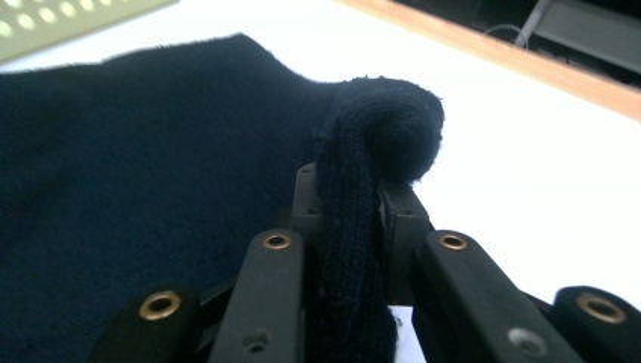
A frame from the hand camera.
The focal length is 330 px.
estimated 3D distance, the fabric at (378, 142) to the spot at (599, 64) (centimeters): 173.9
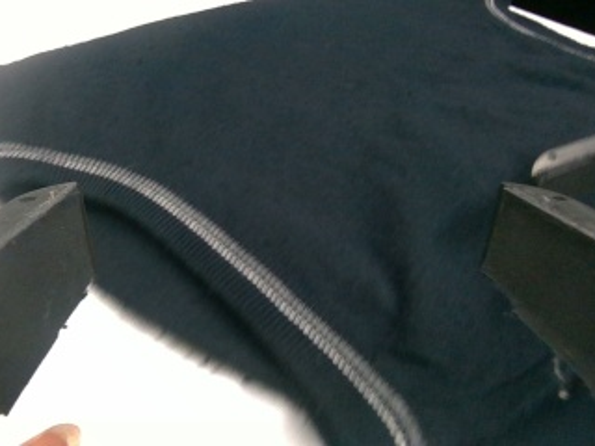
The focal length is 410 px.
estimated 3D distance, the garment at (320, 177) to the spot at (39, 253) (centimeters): 16.3
